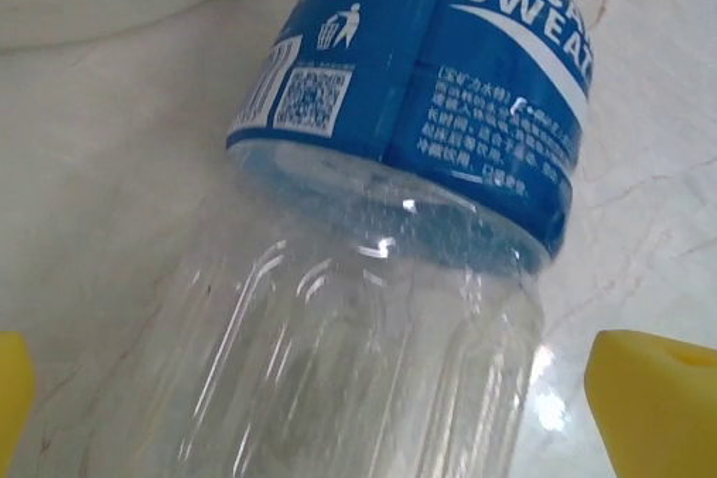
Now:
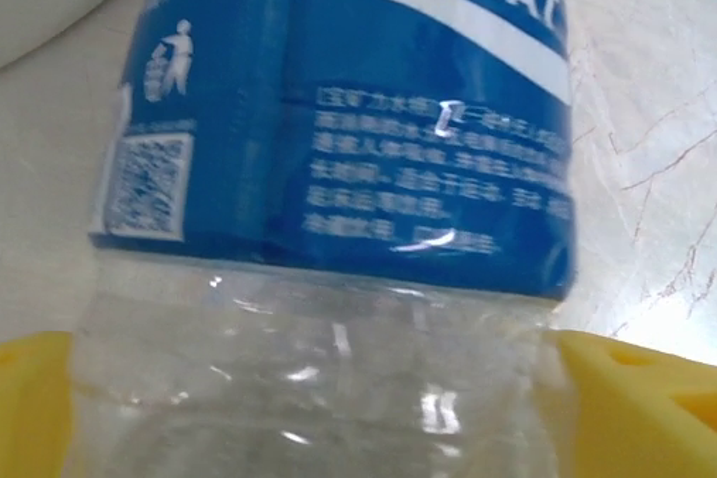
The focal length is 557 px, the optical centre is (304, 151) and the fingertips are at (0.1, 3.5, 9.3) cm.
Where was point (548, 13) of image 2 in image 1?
[584, 66]
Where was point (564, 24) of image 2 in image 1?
[590, 78]
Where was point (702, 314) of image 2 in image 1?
[630, 307]
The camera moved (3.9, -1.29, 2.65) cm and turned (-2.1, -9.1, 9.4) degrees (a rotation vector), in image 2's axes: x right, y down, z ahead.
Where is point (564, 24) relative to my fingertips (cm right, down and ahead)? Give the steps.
Match in image 1: (590, 78)
Lens distortion: small
Without the rotation = (590, 78) rotated by (2.1, 9.1, -9.4) degrees = (695, -10)
Shift in x = 695 - 564 = 131 px
Pixels from centre = 695 - 304 = 391 px
Depth = (focal length * move right - pixels from centre * move ahead) / shift = (557 * 3.9 - 391 * 2.65) / 131 = (2172.3 - 1036.15) / 131 = 1136.15 / 131 = 8.7 cm
Right of the camera = (x - centre x) * depth / focal length = (564 - 304) * 8.7 / 557 = 4.1 cm
Down from the camera = (y - centre y) * depth / focal length = (24 - 151) * 8.7 / 557 = -2.0 cm
Offset = (right, down, depth) - fingertips = (4.1, -2.0, 8.7) - (0.1, 3.5, 9.3) = (4.0, -5.5, -0.6) cm
Is that point where the fingertips would close? no
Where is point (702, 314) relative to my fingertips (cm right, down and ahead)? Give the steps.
Match in image 1: (630, 307)
Lens distortion: small
Without the rotation = (630, 307) rotated by (2.1, 9.1, -9.4) degrees = (781, 234)
Shift in y = 234 - 314 = -80 px
Pixels from centre = 234 - 151 = 83 px
Depth = (focal length * move down - pixels from centre * move ahead) / shift = (557 * (-1.29) - 83 * 2.65) / (-80) = (-718.53 - 219.95) / (-80) = -938.48 / (-80) = 11.7 cm
Right of the camera ~ 8.5 cm
Down from the camera ~ 3.5 cm
Offset = (right, down, depth) - fingertips = (8.5, 3.5, 11.7) - (0.1, 3.5, 9.3) = (8.4, 0.0, 2.4) cm
Is that point where the fingertips would close? no
